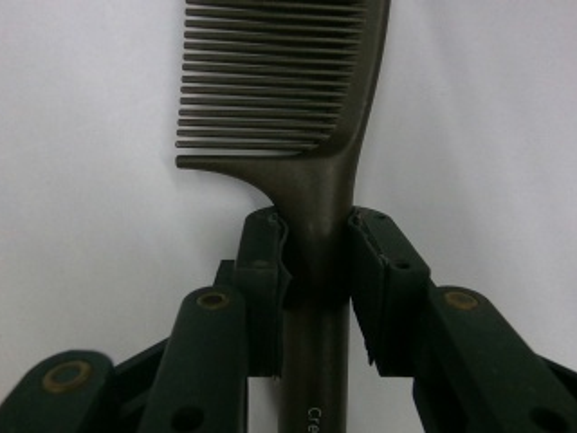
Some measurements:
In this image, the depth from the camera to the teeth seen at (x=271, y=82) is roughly 8.3 centimeters.
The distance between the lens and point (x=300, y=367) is 8.9 centimeters.
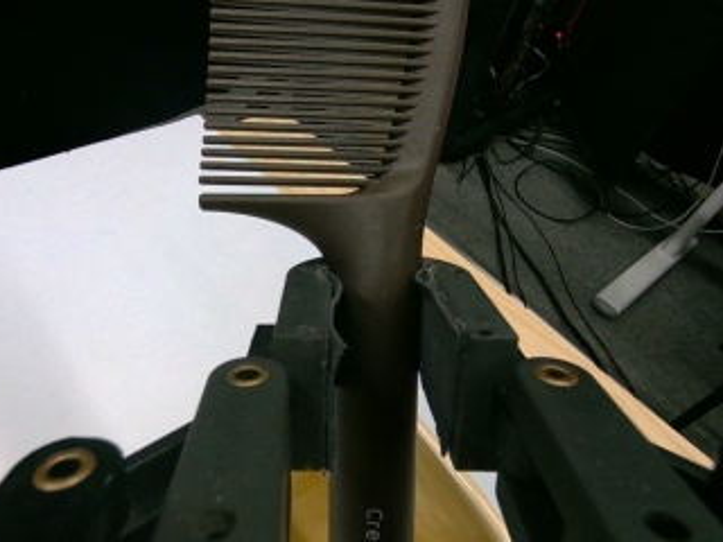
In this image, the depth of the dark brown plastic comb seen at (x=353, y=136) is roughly 9.7 centimeters.
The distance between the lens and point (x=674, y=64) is 126.4 centimeters.
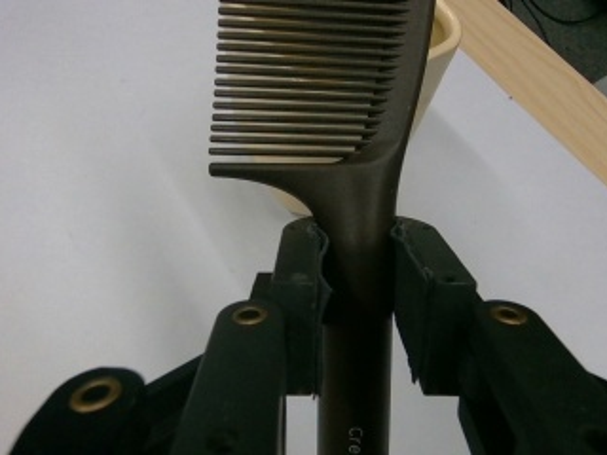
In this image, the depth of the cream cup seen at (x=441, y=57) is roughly 16.1 centimeters.
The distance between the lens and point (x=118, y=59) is 28.5 centimeters.
